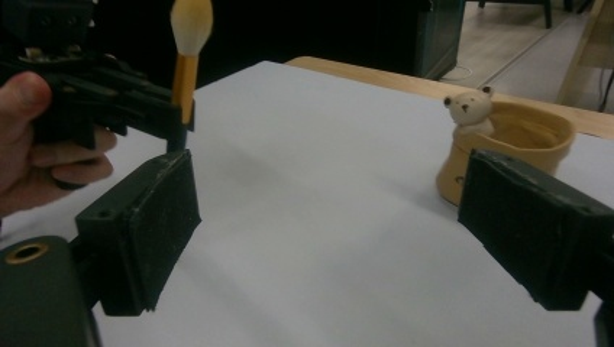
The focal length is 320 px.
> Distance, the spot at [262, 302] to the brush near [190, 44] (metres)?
0.182 metres
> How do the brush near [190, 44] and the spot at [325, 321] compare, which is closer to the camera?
the brush near [190, 44]
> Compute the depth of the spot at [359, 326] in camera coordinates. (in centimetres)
21.0 centimetres
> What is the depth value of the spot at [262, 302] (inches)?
9.1 inches
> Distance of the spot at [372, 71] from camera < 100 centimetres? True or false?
true
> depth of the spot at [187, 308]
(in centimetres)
23.7 centimetres
